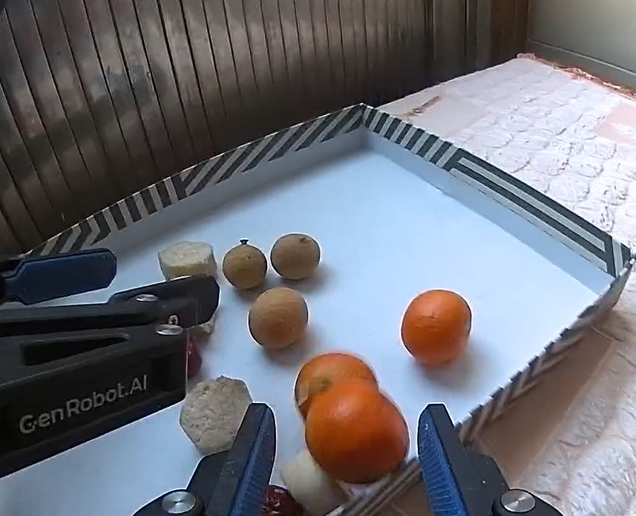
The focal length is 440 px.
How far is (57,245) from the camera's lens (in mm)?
240

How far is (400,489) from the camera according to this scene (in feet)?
0.44

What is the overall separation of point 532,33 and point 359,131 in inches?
22.96

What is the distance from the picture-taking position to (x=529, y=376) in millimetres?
146

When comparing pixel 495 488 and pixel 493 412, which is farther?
pixel 493 412

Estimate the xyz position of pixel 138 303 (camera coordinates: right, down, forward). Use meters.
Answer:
(-0.051, 0.012, 0.119)

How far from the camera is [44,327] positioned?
9.3cm

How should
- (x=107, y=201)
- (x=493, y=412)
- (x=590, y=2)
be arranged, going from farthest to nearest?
(x=590, y=2)
(x=107, y=201)
(x=493, y=412)

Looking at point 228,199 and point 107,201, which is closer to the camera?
point 228,199

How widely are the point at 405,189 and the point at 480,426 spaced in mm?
177

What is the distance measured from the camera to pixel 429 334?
16.7 centimetres

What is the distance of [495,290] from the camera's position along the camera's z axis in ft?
0.70

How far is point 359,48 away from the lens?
0.52 meters

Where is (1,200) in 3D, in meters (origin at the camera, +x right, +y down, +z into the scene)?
(-0.270, -0.057, 0.307)

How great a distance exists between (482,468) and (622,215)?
0.25m

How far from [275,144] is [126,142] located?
172 millimetres

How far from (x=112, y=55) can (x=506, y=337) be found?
0.37 metres

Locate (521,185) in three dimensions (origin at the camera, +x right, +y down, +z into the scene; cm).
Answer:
(11.1, -4.2, 22.4)

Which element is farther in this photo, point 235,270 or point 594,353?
point 235,270

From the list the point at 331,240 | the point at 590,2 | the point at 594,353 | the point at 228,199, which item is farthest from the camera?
the point at 590,2

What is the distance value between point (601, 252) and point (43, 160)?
40.9 centimetres

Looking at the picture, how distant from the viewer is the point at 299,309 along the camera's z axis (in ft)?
0.63

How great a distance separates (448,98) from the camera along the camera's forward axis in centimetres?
41.5
